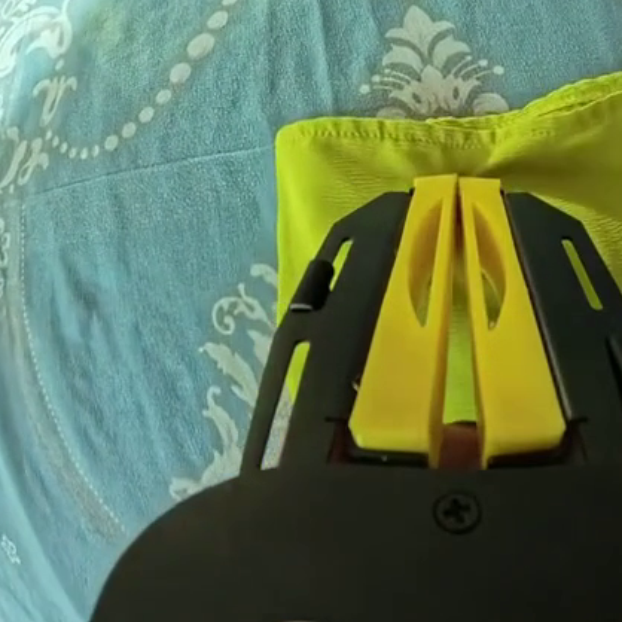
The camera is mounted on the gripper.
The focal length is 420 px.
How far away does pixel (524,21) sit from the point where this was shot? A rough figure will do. 18 centimetres
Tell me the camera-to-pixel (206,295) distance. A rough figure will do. 24 centimetres
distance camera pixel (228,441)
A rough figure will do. 24 centimetres
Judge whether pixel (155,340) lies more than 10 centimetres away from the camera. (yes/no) Yes
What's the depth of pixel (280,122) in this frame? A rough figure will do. 23 centimetres
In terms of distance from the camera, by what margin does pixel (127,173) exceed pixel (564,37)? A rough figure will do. 9 centimetres
